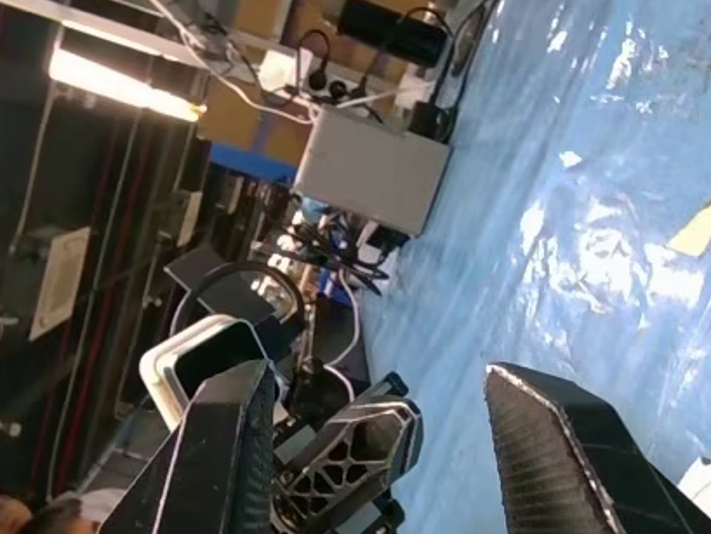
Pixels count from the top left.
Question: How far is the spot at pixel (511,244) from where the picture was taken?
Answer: I'd estimate 48.4 cm.

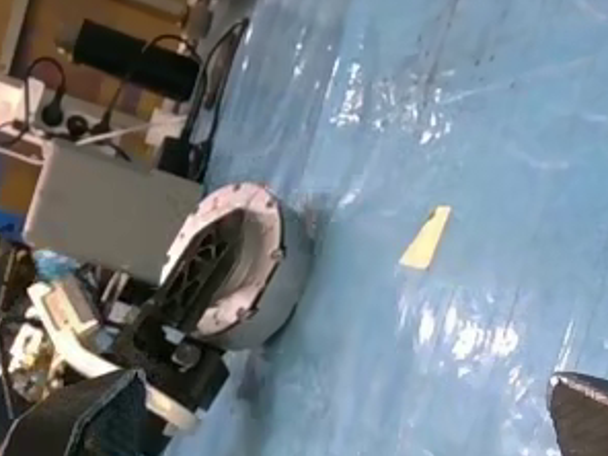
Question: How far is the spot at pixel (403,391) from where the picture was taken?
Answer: I'd estimate 27.9 cm.

